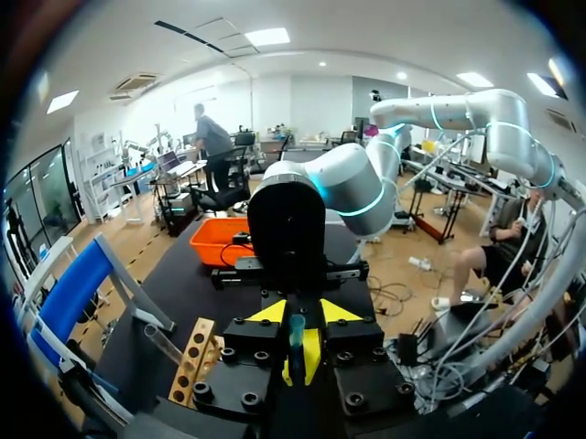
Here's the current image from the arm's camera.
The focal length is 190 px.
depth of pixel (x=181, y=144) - 472.8 cm
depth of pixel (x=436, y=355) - 69.3 cm
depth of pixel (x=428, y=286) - 138.2 cm
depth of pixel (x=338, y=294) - 47.5 cm
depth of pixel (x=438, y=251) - 177.6 cm
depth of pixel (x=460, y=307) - 70.8 cm
